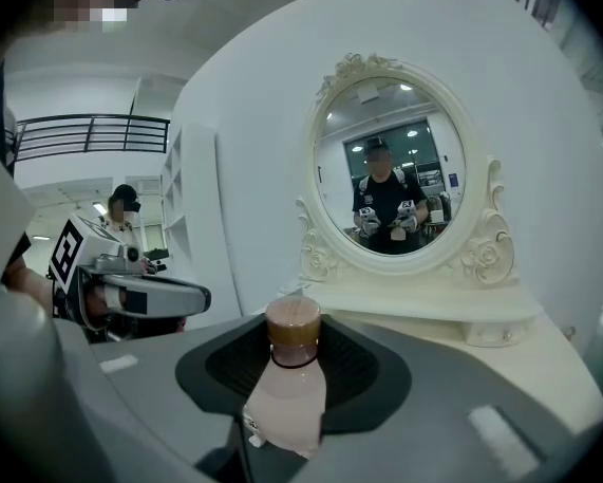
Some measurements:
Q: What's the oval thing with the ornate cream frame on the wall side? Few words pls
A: A mirror
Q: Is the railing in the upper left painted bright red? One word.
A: No
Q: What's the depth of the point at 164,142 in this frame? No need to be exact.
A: about 87 inches
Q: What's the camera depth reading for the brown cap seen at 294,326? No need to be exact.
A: about 3 inches
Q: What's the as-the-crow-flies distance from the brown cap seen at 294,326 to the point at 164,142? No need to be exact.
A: about 155 inches
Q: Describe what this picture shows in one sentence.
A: A wrist-style fisheye view of a gripper holding a pinkish bottle with a brownish cap in front of a cream vanity with an ornate oval mirror, which reflects a person holding gripper devices, while another person stands off to the left.
